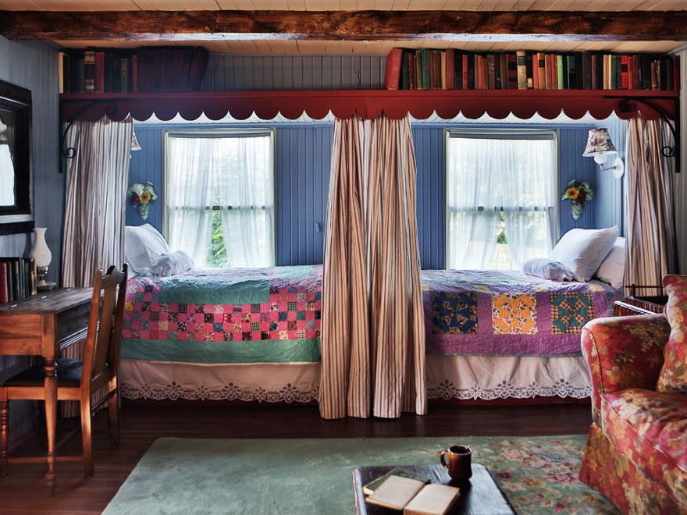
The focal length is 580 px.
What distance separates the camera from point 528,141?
5.84 m

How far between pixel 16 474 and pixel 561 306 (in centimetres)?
355

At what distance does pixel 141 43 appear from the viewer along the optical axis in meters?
3.99

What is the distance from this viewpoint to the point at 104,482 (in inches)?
115

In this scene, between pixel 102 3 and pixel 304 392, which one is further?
pixel 304 392

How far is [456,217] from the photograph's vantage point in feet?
19.1

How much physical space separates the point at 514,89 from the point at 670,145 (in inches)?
46.7

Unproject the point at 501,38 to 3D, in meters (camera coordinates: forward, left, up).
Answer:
(3.54, -0.96, 1.33)

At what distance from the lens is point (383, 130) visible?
3.96 meters

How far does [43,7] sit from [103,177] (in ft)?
3.65

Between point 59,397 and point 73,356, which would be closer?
point 59,397

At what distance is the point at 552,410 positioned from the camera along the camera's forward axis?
4.00 meters

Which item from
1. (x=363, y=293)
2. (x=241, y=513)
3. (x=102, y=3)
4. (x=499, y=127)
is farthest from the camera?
(x=499, y=127)

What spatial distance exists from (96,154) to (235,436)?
2.13 metres

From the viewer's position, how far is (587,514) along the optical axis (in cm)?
256

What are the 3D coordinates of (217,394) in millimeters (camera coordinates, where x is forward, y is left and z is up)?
(4117, 896, -973)

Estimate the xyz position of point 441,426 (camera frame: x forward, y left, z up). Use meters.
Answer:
(3.72, -0.63, -1.08)

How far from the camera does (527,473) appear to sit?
2.98 m

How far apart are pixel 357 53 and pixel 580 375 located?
280 cm

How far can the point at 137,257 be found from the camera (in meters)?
4.72

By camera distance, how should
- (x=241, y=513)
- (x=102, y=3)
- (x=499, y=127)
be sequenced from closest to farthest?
(x=241, y=513) < (x=102, y=3) < (x=499, y=127)

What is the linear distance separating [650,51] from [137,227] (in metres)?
4.23

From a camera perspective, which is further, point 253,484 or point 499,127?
point 499,127
